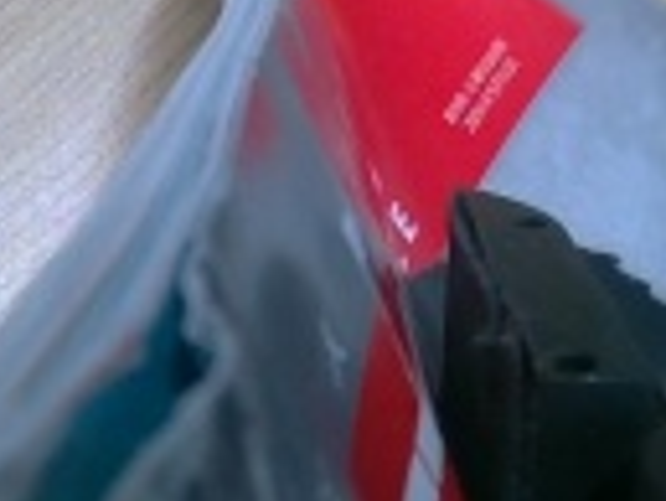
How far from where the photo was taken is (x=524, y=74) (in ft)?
0.64

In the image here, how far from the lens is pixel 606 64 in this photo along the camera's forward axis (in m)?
0.20

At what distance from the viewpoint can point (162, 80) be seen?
0.18 metres

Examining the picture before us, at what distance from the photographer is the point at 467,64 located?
0.19 metres

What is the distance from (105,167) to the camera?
0.577 ft

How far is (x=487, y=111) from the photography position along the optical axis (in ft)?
0.63

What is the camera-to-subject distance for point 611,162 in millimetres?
196

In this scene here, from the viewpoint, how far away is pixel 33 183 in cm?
17.1
